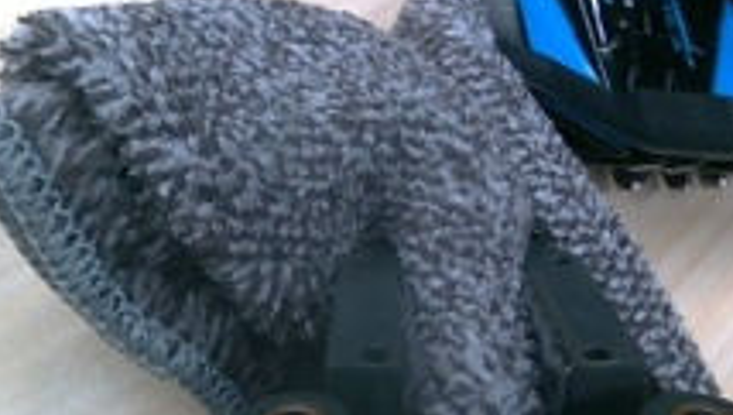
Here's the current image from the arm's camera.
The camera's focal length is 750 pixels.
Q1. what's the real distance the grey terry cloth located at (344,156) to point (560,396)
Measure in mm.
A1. 36 mm

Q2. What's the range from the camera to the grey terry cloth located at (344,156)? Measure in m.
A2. 0.085 m

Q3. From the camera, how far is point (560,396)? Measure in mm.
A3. 66 mm

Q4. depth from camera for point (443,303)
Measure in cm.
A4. 7.8 cm

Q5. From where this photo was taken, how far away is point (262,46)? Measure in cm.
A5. 9.0 cm

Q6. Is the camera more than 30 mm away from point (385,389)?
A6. yep

